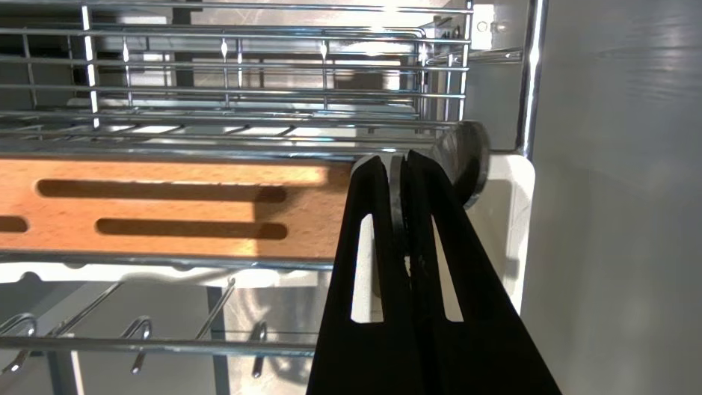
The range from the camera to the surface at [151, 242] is 23.2 cm.
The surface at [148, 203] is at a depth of 22.7 cm.
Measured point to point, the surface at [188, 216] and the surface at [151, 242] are 2.3 cm apart.
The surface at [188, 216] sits 22.6 cm from the camera.
